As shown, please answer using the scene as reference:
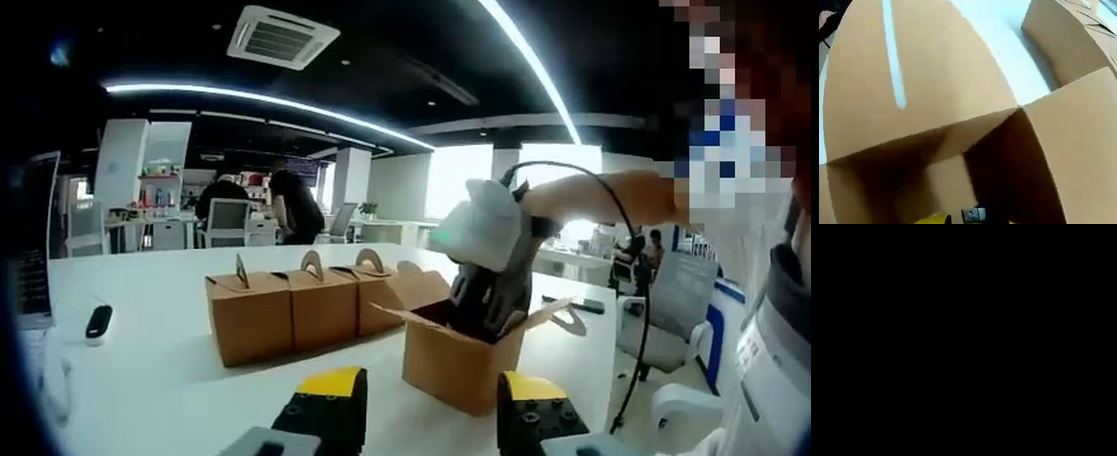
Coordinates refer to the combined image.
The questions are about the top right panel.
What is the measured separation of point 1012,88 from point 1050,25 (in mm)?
102

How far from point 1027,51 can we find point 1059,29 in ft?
0.191

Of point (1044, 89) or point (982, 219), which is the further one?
point (1044, 89)

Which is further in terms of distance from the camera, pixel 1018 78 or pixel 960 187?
pixel 1018 78

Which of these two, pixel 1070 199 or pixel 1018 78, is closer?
pixel 1070 199

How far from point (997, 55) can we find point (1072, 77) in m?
0.093

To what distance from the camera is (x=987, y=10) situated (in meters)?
0.244

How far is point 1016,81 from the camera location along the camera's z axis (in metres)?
0.174

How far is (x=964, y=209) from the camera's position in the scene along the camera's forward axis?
106 mm

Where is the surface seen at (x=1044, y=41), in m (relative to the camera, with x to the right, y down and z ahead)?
(0.099, -0.099, 0.185)

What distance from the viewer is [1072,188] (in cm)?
5.5

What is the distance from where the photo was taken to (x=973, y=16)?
231 millimetres

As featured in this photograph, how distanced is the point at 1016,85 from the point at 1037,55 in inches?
2.69

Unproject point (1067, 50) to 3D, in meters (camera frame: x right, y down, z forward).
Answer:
(0.110, -0.077, 0.150)

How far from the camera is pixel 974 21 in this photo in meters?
0.223

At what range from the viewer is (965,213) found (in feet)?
0.344

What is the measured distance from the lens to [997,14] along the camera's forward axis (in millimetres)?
239
